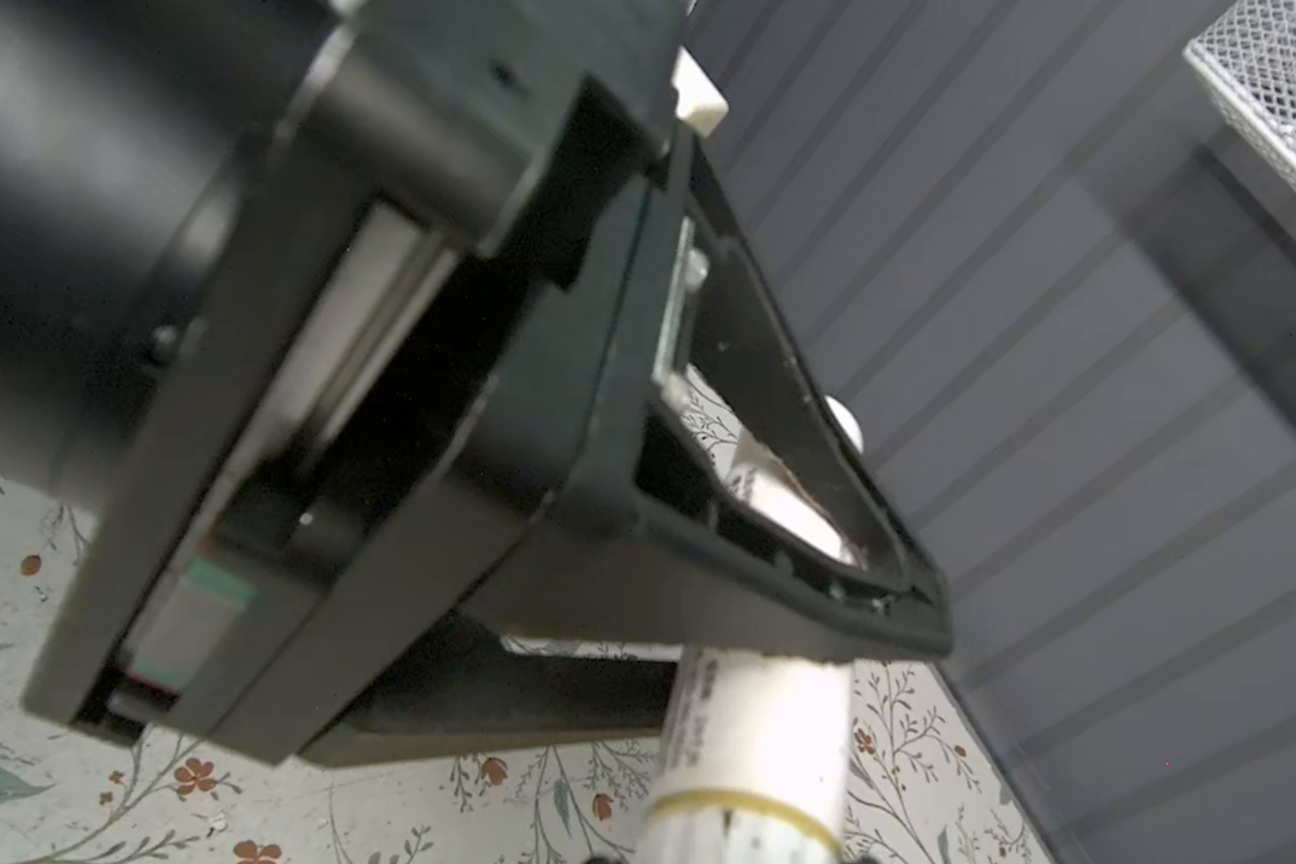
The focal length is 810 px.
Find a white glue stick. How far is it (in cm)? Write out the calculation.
Location: (740, 841)
Opposite edges: (641, 839), (840, 854)
Size in the image = √((840 - 641)² + (854 - 839)²) = 200 px
Real size ≈ 2.3 cm
Distance = focal length × real size / size in the image = 810 × 2.3 / 200 = 9.3 cm
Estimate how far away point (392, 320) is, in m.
0.060
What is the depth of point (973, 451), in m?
0.605
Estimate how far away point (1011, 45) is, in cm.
56.7
